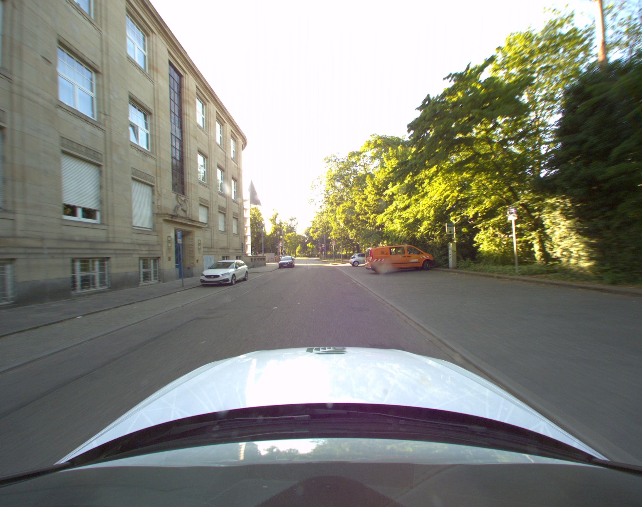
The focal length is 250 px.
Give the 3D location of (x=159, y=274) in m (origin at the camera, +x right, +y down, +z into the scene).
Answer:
(-9.53, 1.21, 14.57)

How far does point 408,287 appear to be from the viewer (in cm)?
1020

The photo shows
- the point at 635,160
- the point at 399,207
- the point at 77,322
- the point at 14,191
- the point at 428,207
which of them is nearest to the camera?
the point at 77,322

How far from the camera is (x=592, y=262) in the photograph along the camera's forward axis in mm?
7992

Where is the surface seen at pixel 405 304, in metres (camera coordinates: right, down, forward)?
(2.44, 1.45, 7.10)

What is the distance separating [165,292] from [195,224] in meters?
7.80

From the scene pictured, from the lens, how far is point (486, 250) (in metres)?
13.8

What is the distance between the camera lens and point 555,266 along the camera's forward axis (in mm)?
9500

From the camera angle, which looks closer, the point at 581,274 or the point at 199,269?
the point at 581,274

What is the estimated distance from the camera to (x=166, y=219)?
48.6ft

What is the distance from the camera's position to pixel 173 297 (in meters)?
10.4

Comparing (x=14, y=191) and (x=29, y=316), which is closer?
(x=29, y=316)

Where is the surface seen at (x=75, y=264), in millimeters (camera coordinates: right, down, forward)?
(-9813, 431, 9923)

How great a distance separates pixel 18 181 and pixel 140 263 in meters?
5.88

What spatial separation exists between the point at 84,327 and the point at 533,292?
12.5 metres

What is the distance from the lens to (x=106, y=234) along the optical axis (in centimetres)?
1139

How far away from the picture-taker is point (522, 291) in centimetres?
778

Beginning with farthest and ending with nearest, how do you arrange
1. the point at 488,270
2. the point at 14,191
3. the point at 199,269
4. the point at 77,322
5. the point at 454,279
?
the point at 199,269, the point at 488,270, the point at 454,279, the point at 14,191, the point at 77,322

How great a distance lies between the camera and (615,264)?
743 centimetres

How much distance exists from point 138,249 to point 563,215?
61.5 feet

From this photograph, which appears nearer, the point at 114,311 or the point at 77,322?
the point at 77,322

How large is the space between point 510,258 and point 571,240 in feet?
13.7

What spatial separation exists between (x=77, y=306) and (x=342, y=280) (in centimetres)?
1133
